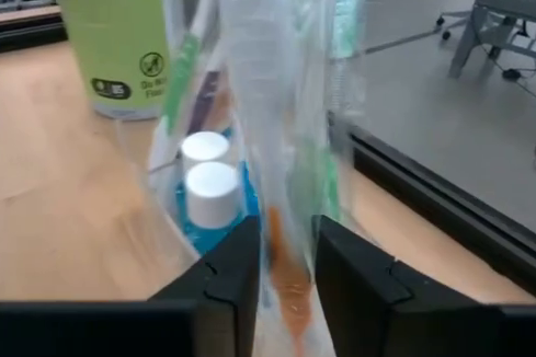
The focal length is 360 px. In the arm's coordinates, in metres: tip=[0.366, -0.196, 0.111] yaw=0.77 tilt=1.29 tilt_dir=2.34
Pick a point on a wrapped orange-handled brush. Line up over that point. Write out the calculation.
Wrapped orange-handled brush: pixel (284, 260)
Going straight down, the gripper lands at: (283, 239)
Error right in the picture ~ 0.000 m
Error up in the picture ~ -0.003 m
Picture right, in the arm's axes = (cos(yaw), sin(yaw)) = (cos(0.77), sin(0.77)) = (0.718, 0.696)
Picture up, in the arm's axes = (-sin(yaw), cos(yaw)) = (-0.696, 0.718)
Move = error right * picture right + error up * picture up = 0.000 * (0.718, 0.696) + (-0.003) * (-0.696, 0.718) = (0.002, -0.002) m
Goal = tip + move = (0.366, -0.196) + (0.002, -0.002) = (0.368, -0.198) m
Length of the move = sqrt(0.002**2 + (-0.002)**2) = 0.003 m
Lined up before moving (within 0.02 m)? 0.003 < 0.02, so yes
